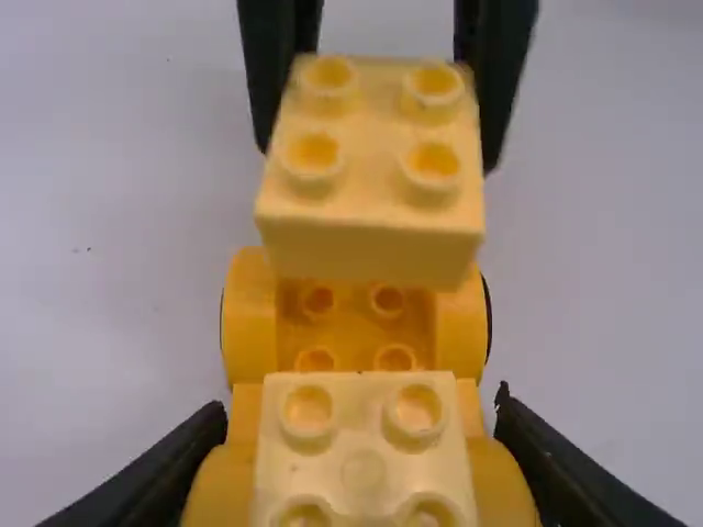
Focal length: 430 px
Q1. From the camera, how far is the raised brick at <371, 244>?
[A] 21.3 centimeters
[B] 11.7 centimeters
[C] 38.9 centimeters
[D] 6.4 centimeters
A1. D

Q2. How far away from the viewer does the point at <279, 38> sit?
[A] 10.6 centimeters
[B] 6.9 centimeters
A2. B

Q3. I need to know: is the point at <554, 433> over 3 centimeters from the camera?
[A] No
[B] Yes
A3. B

